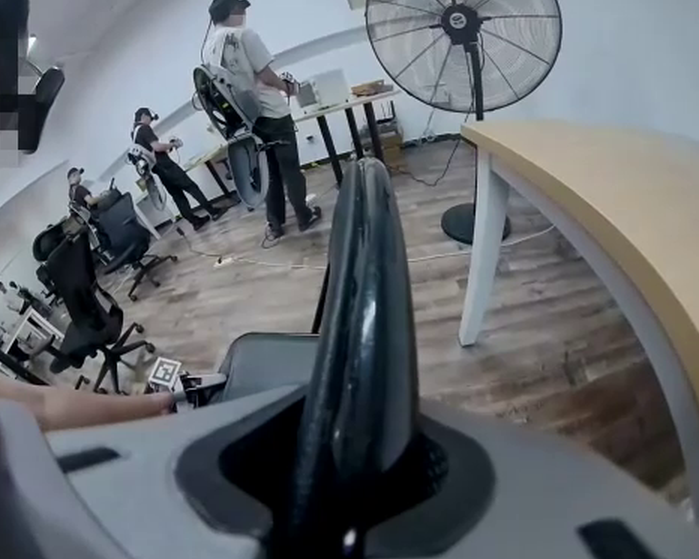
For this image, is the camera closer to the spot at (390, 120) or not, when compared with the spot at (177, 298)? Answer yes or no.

No

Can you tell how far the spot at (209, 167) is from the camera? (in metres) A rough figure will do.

That's 2.7 meters.

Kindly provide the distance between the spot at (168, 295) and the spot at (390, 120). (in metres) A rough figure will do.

I'd say 3.0 meters.

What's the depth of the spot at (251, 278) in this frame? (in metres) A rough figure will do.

It's about 1.5 meters away.

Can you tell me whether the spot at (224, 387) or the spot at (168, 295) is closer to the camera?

That would be the spot at (224, 387).

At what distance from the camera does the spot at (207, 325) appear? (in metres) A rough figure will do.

Depth: 1.3 meters.

